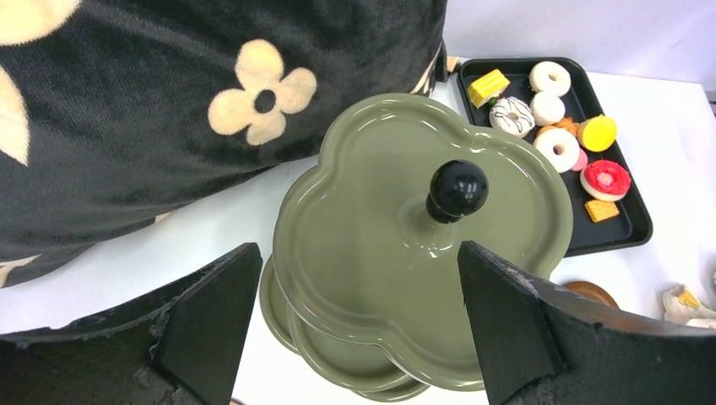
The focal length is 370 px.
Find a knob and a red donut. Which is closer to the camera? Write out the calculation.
Knob: at (458, 183), depth ≈ 17.9 cm
Red donut: at (604, 179), depth ≈ 54.4 cm
Compare the depths: 17.9 < 54.4
Closer: knob
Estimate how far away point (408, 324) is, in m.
0.222
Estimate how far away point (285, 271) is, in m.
0.218
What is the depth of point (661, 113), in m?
0.658
